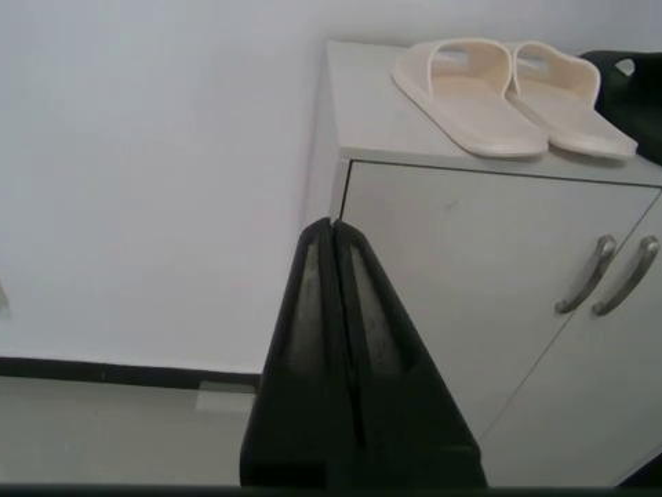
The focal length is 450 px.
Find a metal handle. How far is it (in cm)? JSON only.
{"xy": [650, 243], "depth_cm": 34.6}
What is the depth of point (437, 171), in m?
0.307
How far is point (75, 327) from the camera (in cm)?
80.5
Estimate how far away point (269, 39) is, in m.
0.510
